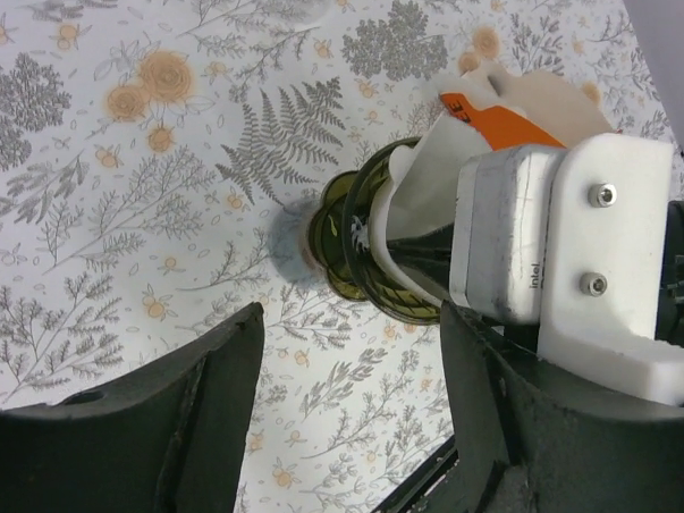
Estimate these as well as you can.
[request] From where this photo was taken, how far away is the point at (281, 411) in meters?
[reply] 0.429 meters
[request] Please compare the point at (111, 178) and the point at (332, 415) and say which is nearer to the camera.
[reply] the point at (111, 178)
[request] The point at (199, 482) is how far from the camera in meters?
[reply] 0.088 meters
